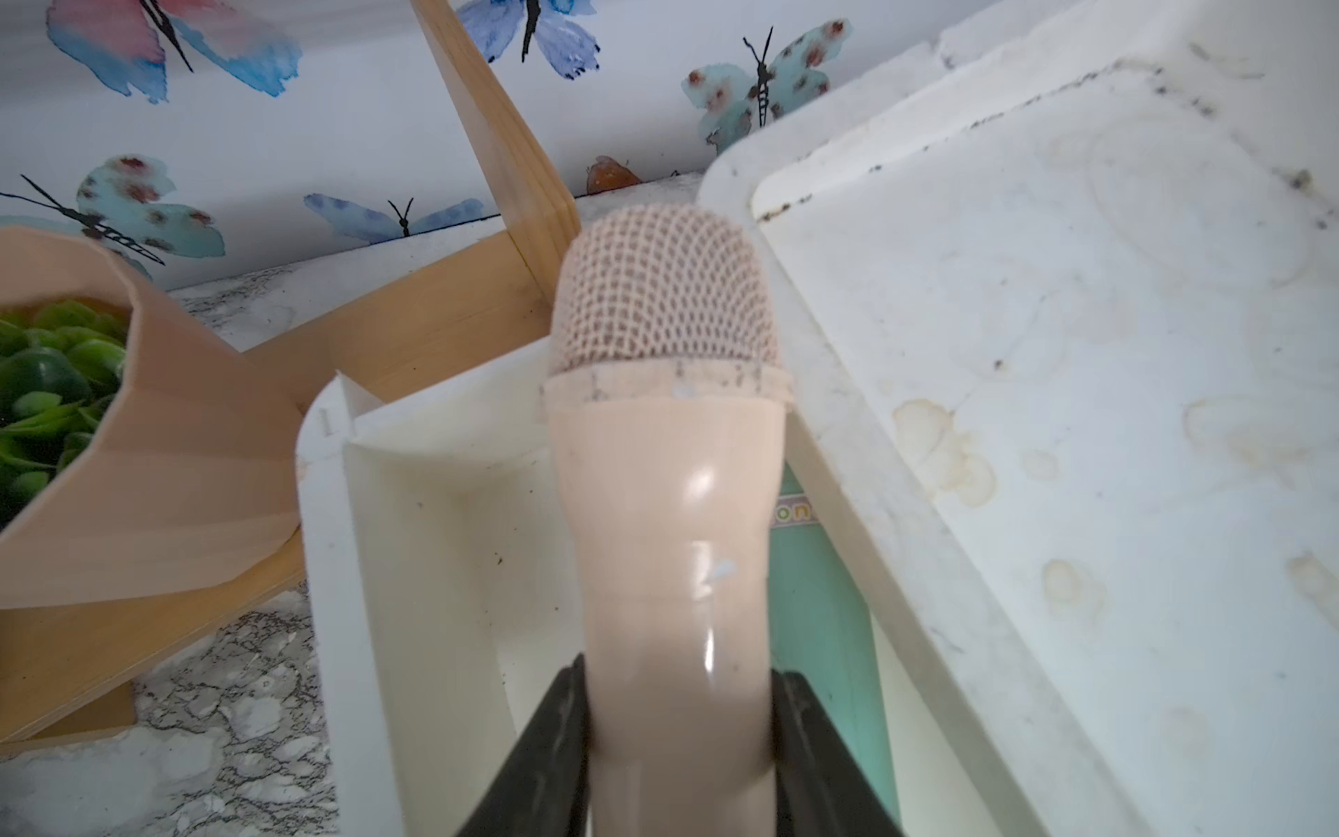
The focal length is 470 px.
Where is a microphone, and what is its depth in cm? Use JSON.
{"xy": [667, 388], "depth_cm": 7.0}
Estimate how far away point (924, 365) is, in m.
0.113
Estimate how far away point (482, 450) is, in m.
0.173
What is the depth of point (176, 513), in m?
0.186
